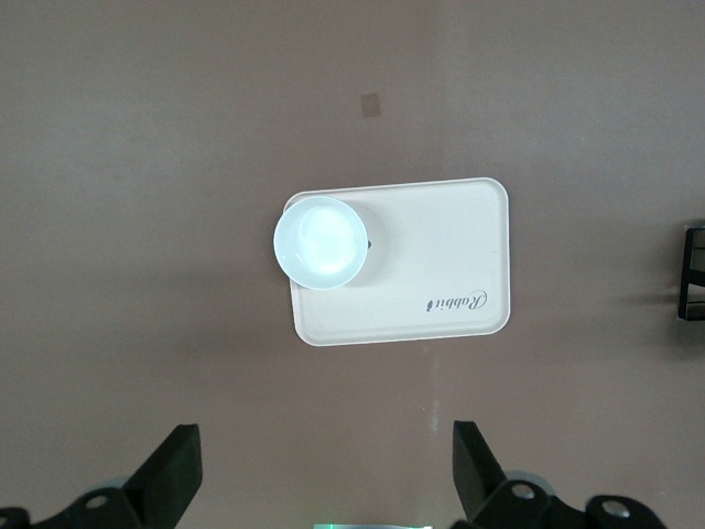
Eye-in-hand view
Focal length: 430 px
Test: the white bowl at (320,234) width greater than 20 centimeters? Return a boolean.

false

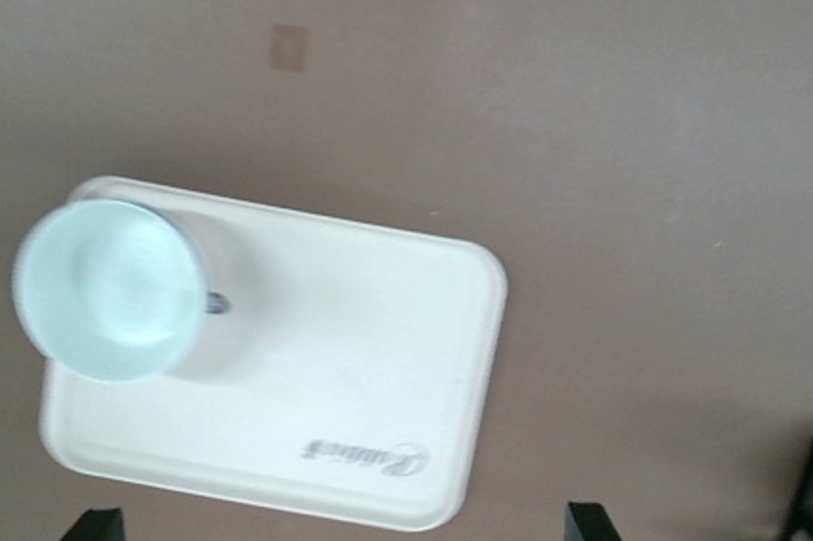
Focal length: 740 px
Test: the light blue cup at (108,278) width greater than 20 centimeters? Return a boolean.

false

